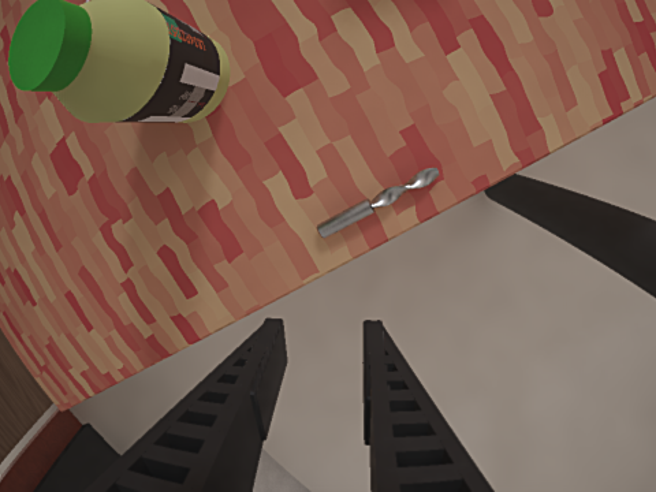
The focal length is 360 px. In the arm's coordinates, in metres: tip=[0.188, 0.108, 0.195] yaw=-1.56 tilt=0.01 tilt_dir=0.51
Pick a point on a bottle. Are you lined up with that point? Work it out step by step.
Bottle: at (118, 62)
Going straight down, the gripper lands at: (341, 242)
Error right in the image ≈ -0.070 m
Error up in the image ≈ 0.089 m
Image right, in the arm's axes = (cos(yaw), sin(yaw)) = (cos(-1.56), sin(-1.56)) = (0.011, -1.000)
Image up, in the arm's axes = (-sin(yaw), cos(yaw)) = (1.000, 0.011)
Move = error right × image right + error up × image up = -0.070 × (0.011, -1.000) + 0.089 × (1.000, 0.011) = (0.088, 0.071) m
Target = tip + move = (0.188, 0.108) + (0.088, 0.071) = (0.276, 0.179) m
Length of the move = √(0.088² + 0.071²) = 0.113 m
Lined up (within 0.02 m)? 0.113 ≥ 0.02, so no
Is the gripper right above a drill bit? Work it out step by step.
Drill bit: at (377, 201)
Going straight down, the gripper lands at: (341, 242)
Error right in the image ≈ 0.019 m
Error up in the image ≈ 0.025 m
Image right, in the arm's axes = (cos(yaw), sin(yaw)) = (cos(-1.56), sin(-1.56)) = (0.011, -1.000)
Image up, in the arm's axes = (-sin(yaw), cos(yaw)) = (1.000, 0.011)
Move = error right × image right + error up × image up = 0.019 × (0.011, -1.000) + 0.025 × (1.000, 0.011) = (0.025, -0.019) m
Target = tip + move = (0.188, 0.108) + (0.025, -0.019) = (0.213, 0.089) m
Length of the move = √(0.025² + (-0.019)²) = 0.031 m
Lined up (within 0.02 m)? 0.031 ≥ 0.02, so no
